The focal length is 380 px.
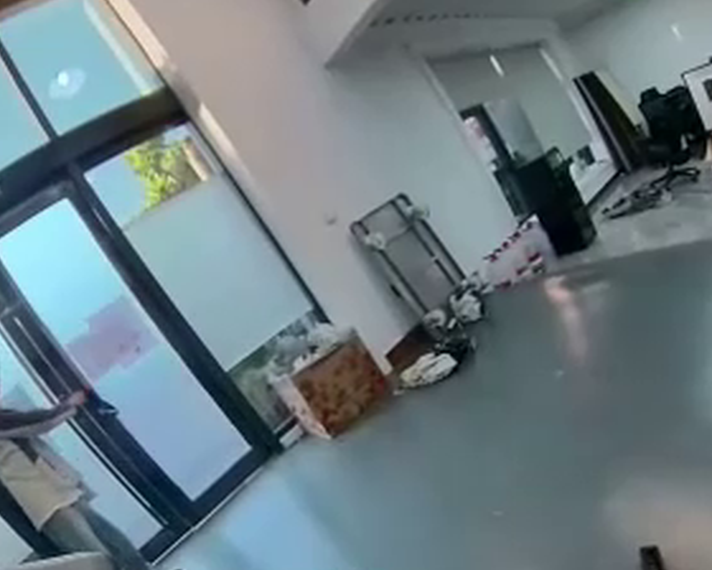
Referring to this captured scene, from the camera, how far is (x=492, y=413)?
1.629 m

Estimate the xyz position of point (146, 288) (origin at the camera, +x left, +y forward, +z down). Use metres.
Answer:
(1.370, 2.359, -0.024)

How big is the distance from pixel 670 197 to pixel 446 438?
4.143 m

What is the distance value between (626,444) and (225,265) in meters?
2.596

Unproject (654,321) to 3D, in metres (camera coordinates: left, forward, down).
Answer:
(-1.383, 1.535, 0.099)

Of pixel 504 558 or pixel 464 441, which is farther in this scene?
pixel 464 441

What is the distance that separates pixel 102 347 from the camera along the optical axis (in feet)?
7.178

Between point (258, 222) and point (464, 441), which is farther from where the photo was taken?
point (258, 222)

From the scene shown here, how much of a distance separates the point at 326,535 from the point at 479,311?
2001mm

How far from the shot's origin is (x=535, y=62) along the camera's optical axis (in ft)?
18.794

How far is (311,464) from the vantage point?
2.152 metres

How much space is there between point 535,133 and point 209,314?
4.928 meters

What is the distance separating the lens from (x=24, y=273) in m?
2.040

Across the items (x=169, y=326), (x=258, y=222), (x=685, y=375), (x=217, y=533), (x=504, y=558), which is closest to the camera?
(x=504, y=558)

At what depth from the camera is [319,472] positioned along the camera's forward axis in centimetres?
200.1

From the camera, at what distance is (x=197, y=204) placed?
2.748 metres

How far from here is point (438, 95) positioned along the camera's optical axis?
12.861ft
